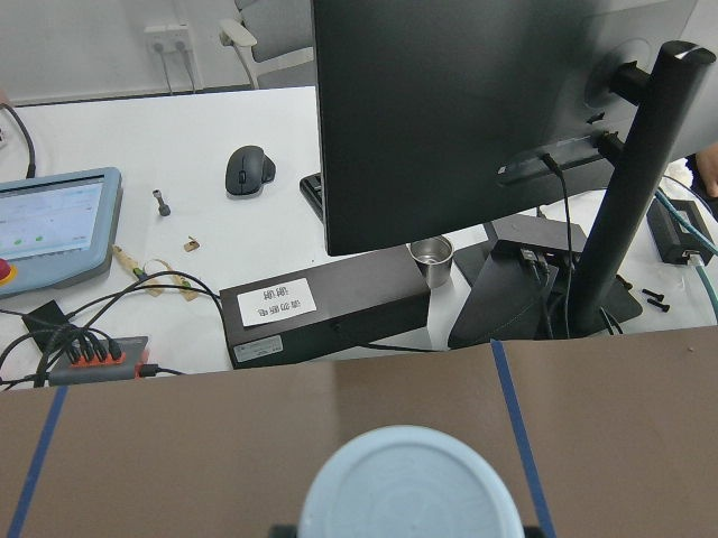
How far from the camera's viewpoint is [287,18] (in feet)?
5.473

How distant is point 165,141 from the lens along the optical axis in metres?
0.901

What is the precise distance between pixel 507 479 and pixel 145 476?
28.8 centimetres

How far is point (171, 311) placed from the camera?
0.655m

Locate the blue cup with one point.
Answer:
(411, 482)

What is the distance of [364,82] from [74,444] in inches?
14.86

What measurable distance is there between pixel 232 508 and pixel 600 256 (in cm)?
41.3

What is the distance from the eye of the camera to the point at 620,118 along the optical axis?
1.666 feet

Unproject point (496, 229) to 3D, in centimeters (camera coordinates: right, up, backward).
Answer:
(16.8, 4.7, -64.1)

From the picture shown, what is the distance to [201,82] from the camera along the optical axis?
2.261 m

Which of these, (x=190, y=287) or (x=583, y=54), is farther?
(x=190, y=287)

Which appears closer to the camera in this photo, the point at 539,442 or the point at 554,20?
the point at 554,20

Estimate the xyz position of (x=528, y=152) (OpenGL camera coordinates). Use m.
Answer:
(0.162, 0.110, -0.498)

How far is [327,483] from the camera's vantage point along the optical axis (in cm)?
18.6

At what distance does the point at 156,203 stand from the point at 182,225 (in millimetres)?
71

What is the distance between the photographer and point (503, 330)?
578 mm

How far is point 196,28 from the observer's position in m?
2.103

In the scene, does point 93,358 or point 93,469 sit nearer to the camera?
point 93,469
